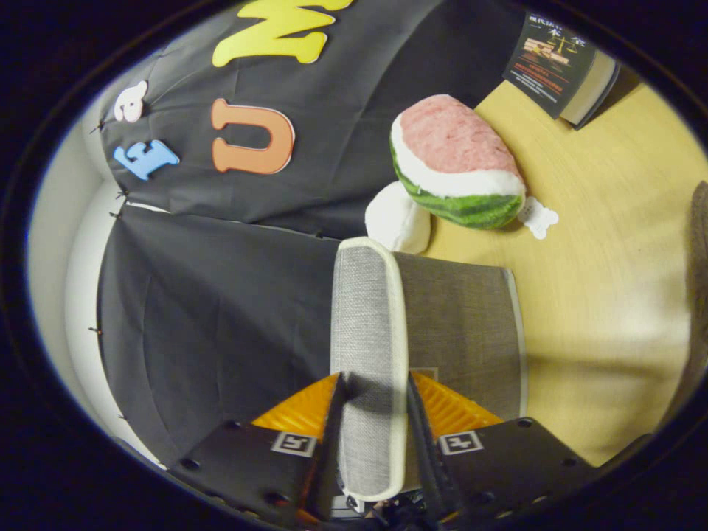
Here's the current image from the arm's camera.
> How much extra depth does the spot at (226, 216) have over the spot at (521, 236)? Roughly is fine.
77cm
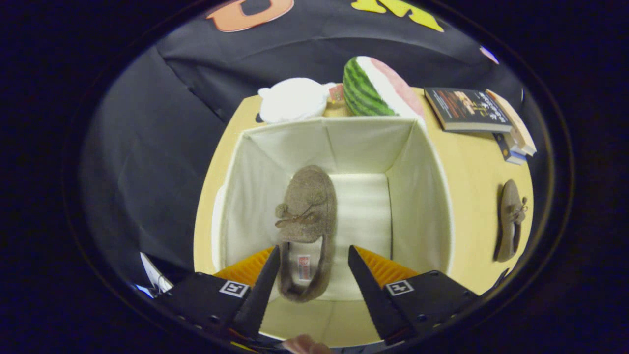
> How much extra depth does the white plush @ (293, 101) have over the open white fabric storage box @ (427, 207)? Roughly is fine.
15cm
